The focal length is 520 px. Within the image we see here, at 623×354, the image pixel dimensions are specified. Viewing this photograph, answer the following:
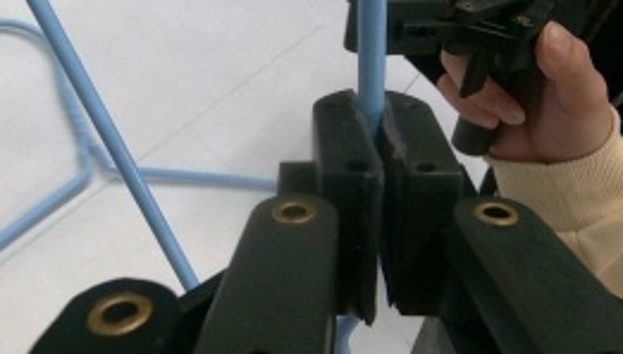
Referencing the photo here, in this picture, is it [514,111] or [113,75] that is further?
[113,75]

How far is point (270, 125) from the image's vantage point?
35.8cm

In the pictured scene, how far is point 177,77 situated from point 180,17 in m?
0.054

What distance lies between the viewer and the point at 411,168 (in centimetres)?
8.5

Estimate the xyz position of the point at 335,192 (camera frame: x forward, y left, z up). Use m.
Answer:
(0.087, -0.004, -0.003)

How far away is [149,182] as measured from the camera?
0.943 ft

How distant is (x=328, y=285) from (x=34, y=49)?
0.931 feet

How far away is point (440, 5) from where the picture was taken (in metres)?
0.202

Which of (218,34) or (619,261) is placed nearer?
(619,261)

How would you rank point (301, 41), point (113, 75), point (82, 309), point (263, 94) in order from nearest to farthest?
point (82, 309) < point (113, 75) < point (263, 94) < point (301, 41)

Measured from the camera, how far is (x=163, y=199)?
287 mm

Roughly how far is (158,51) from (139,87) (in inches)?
1.36

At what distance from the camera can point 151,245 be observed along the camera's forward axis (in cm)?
27.0

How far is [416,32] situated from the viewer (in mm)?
206

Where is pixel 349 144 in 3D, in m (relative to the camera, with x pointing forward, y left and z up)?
(0.096, -0.007, 0.006)

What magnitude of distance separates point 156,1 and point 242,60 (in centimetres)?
6.9

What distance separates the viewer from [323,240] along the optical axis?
0.073m
